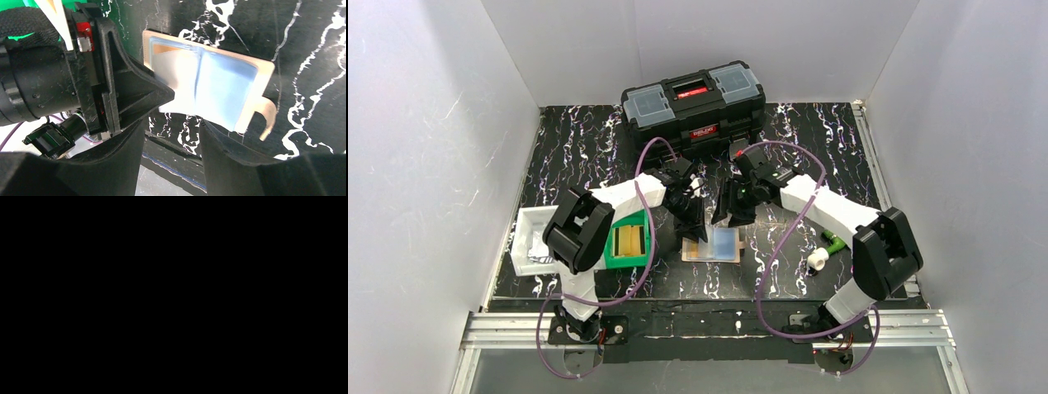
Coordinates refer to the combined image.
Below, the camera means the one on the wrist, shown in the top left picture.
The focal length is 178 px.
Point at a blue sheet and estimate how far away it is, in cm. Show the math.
Location: (220, 90)
Endpoints: (197, 80), (245, 99)
Apparent size = √((245 - 197)² + (99 - 80)²) = 52 px
True size ≈ 6.1 cm
Distance = focal length · true size / apparent size = 178 · 6.1 / 52 = 20.9 cm
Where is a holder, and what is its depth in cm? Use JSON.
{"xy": [261, 69], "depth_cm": 17.9}
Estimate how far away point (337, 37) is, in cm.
13.8
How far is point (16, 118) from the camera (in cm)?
12.3
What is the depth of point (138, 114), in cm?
18.8
